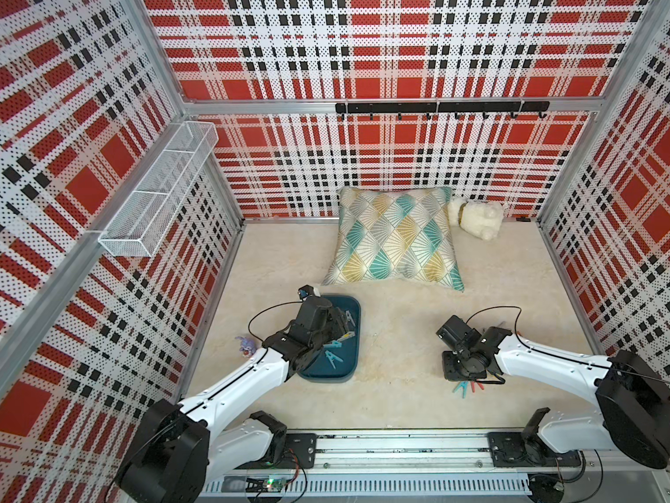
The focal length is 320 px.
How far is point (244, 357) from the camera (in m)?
0.878
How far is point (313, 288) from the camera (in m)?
0.808
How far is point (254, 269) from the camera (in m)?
1.111
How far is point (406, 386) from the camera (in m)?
0.842
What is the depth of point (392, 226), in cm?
98.5
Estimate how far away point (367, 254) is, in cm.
95.1
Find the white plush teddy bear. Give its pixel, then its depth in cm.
(475, 220), 112.9 cm
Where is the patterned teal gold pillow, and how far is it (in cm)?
(384, 236), 96.4 cm
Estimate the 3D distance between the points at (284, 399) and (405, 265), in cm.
48.2
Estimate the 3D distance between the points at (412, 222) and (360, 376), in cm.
46.9
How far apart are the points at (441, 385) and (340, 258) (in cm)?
45.1
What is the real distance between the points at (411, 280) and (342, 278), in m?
0.207
